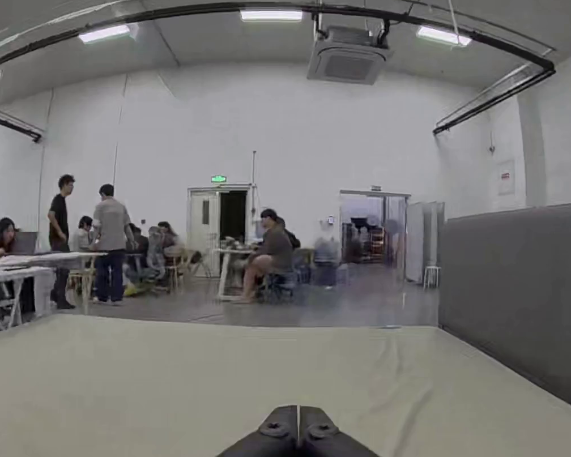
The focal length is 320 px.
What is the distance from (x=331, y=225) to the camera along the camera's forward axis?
7.29 metres

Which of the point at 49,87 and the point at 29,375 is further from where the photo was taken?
the point at 49,87

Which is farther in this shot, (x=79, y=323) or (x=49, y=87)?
(x=49, y=87)

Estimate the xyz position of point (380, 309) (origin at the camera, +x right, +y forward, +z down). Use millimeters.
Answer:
(1336, 4283, 1121)

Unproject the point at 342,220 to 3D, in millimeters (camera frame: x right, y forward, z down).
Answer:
(1302, 7314, -194)

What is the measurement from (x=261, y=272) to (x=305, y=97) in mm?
4944

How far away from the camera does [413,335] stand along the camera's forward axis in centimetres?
122.0

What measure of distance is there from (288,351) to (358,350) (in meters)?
0.25

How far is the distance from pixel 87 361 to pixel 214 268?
651.4cm

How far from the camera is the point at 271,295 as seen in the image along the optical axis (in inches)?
192.70

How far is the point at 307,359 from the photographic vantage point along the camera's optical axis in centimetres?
98.2

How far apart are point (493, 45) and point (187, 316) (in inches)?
213.68

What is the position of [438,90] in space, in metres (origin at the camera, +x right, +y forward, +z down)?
(3.952, 7.463, -3.760)

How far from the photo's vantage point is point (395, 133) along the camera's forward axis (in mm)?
7416

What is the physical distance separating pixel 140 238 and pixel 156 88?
4617mm

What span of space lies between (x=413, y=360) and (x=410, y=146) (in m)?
7.42

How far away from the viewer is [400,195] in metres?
7.37

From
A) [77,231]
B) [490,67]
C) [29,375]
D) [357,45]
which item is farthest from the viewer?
[490,67]

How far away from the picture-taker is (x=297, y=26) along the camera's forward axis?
19.604 ft

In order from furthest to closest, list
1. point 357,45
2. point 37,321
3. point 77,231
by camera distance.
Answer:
point 77,231
point 357,45
point 37,321

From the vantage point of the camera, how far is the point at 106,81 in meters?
7.24

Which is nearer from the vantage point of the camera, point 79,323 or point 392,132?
point 79,323

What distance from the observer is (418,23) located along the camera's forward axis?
3407 mm
